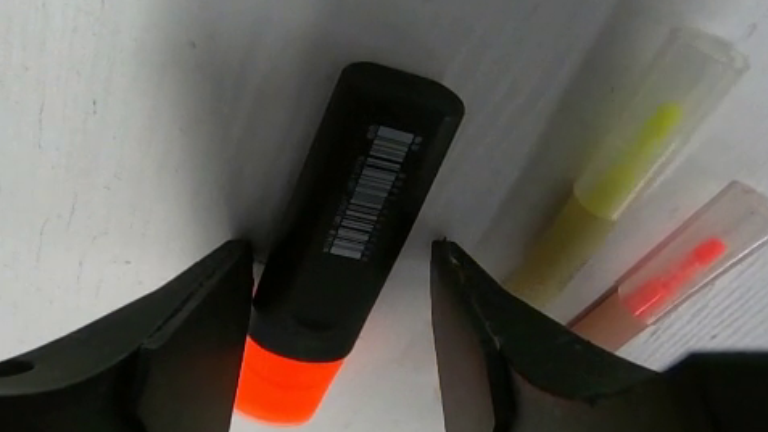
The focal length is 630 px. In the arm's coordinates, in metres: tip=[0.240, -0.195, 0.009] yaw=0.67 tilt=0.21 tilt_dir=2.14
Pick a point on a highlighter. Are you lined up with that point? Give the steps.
Highlighter: pixel (693, 71)
Going straight down, the gripper lands at: (338, 254)
Offset right in the picture ≈ 0.068 m
Offset up in the picture ≈ 0.048 m
Picture right, in the arm's axes = (cos(yaw), sin(yaw)) = (cos(0.67), sin(0.67)) = (0.784, 0.621)
Picture up, in the arm's axes = (-sin(yaw), cos(yaw)) = (-0.621, 0.784)
Move = offset right × picture right + offset up × picture up = 0.068 × (0.784, 0.621) + 0.048 × (-0.621, 0.784) = (0.024, 0.080) m
New position = tip + move = (0.240, -0.195) + (0.024, 0.080) = (0.264, -0.115) m
Distance to move = √(0.024² + 0.080²) = 0.084 m
Lined up (within 0.02 m)? 0.084 ≥ 0.02, so no
